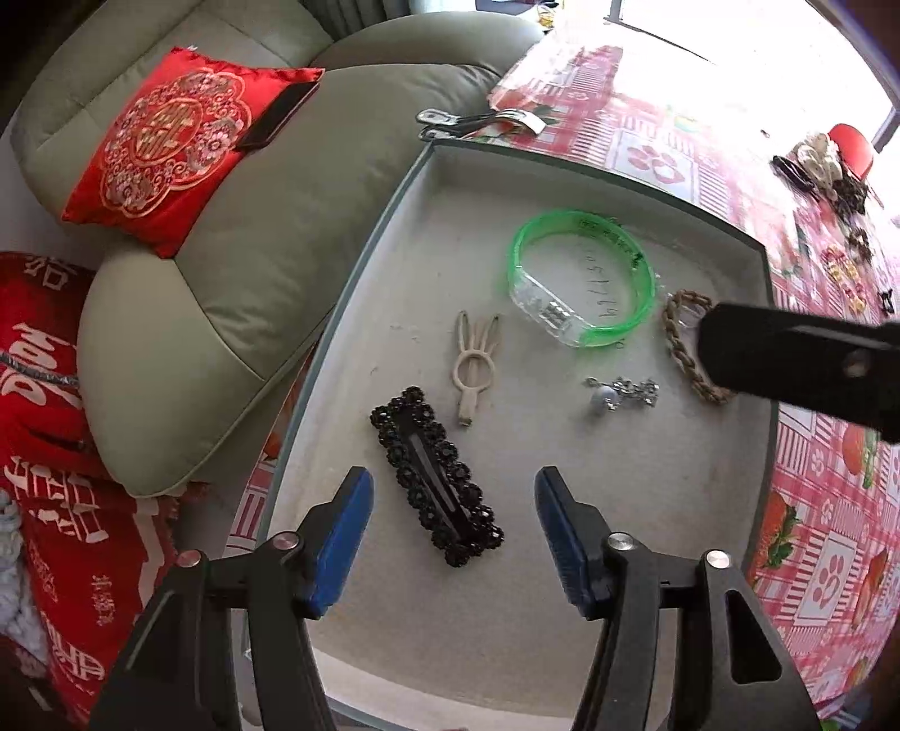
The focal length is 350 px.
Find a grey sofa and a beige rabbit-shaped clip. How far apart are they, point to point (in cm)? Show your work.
Grey sofa: pixel (237, 270), depth ≈ 31.6 cm
Beige rabbit-shaped clip: pixel (475, 361), depth ≈ 15.7 cm
Difference in the image plane ≈ 27.5 cm
Depth difference = 31.6 - 15.7 = 15.9 cm
Total distance = √(difference in the image plane² + depth difference²) = √(27.5² + 15.9²) = 31.8 cm
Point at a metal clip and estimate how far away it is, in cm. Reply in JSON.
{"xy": [477, 121], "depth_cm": 21.3}
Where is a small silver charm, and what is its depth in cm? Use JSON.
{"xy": [622, 392], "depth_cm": 14.6}
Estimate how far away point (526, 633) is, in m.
0.127
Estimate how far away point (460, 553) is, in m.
0.133
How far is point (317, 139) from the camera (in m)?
0.340
